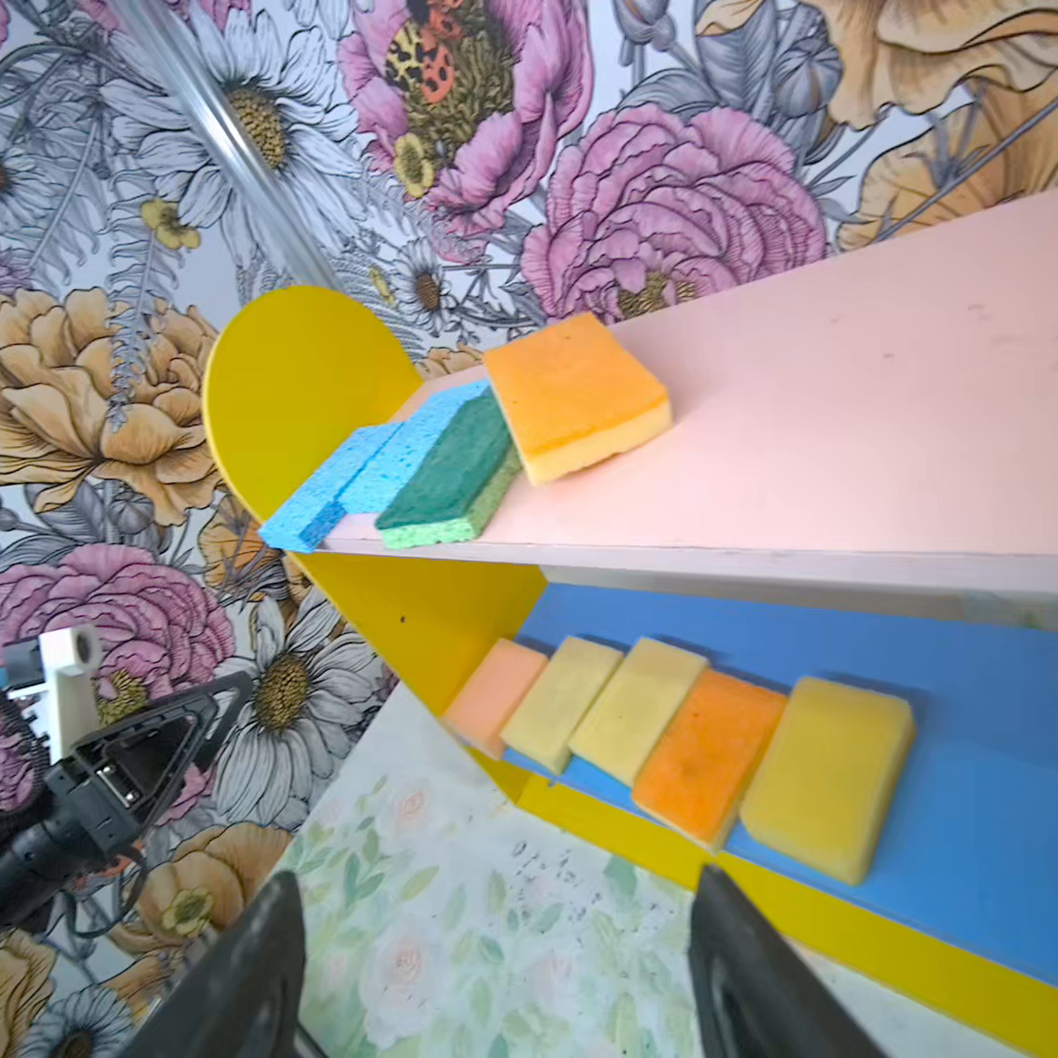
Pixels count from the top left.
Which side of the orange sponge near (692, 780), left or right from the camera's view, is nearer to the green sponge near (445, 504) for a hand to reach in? left
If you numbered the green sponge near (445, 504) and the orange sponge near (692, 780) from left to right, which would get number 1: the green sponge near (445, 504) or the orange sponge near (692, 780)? the green sponge
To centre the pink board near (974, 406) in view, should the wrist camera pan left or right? right
